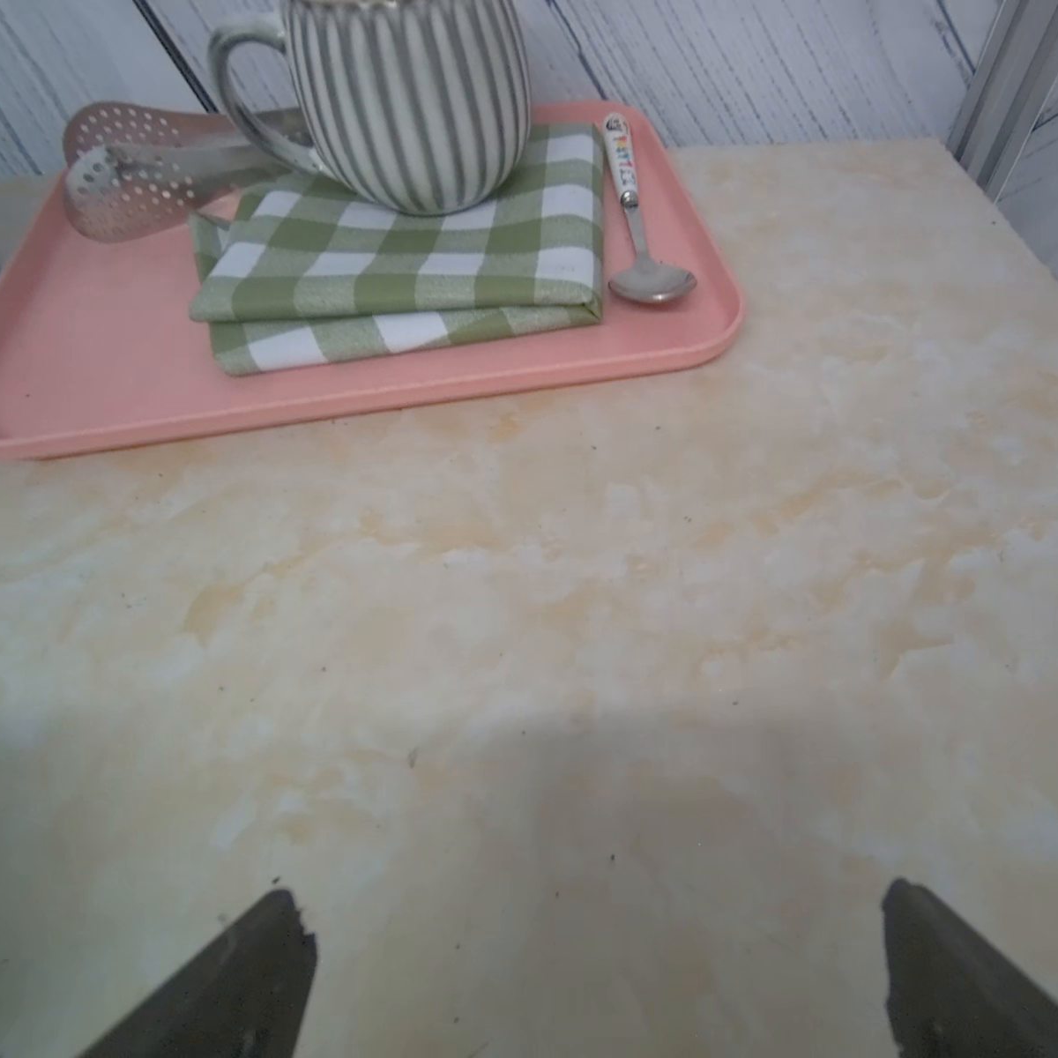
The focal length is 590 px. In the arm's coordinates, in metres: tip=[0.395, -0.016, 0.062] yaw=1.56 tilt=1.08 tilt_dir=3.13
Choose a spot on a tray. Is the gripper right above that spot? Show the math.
Tray: pixel (79, 368)
Going straight down, the gripper lands at: (602, 938)
Error right in the picture: about -0.209 m
Error up in the picture: about 0.181 m
Picture right, in the arm's axes = (cos(yaw), sin(yaw)) = (cos(1.56), sin(1.56)) = (0.011, 1.000)
Picture up, in the arm's axes = (-sin(yaw), cos(yaw)) = (-1.000, 0.011)
Move = error right * picture right + error up * picture up = -0.209 * (0.011, 1.000) + 0.181 * (-1.000, 0.011) = (-0.183, -0.207) m
New position = tip + move = (0.395, -0.016) + (-0.183, -0.207) = (0.212, -0.223) m
Length of the move = sqrt((-0.183)^2 + (-0.207)^2) = 0.276 m
Lined up (within 0.02 m)? 0.276 >= 0.02, so no
